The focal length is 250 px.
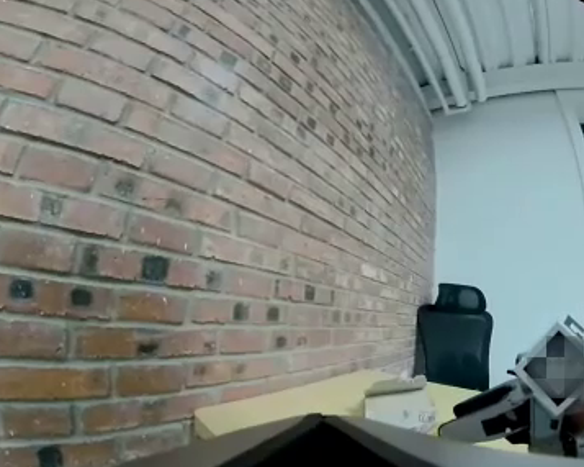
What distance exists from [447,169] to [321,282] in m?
1.736

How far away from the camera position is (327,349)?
65.0 centimetres

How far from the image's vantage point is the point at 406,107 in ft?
4.709

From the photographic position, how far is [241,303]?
47.8 cm

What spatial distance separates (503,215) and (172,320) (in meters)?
1.996

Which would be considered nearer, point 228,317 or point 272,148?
point 228,317

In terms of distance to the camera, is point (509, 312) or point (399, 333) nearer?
point (399, 333)

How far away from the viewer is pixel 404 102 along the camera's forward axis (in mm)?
1425

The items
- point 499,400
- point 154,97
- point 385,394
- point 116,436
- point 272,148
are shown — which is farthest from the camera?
point 272,148

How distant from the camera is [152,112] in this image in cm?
40.4

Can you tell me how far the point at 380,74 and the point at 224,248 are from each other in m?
1.236

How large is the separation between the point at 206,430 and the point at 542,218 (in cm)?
211.5

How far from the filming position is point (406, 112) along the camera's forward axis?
141.9 centimetres

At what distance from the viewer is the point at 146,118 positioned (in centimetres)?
39.5

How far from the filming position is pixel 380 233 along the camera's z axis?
0.962 metres

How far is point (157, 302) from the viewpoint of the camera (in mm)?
368

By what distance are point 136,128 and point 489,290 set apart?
190.5 cm

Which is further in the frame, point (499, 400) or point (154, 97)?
point (154, 97)

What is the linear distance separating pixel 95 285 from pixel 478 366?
5.473 feet

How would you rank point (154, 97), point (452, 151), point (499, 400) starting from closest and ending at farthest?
1. point (499, 400)
2. point (154, 97)
3. point (452, 151)

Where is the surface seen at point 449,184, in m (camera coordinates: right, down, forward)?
(1.198, -0.436, 1.740)

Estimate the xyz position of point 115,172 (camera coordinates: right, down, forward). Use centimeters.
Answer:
(-27.0, -10.4, 35.3)

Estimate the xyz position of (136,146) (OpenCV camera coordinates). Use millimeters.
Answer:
(-250, -150, 380)
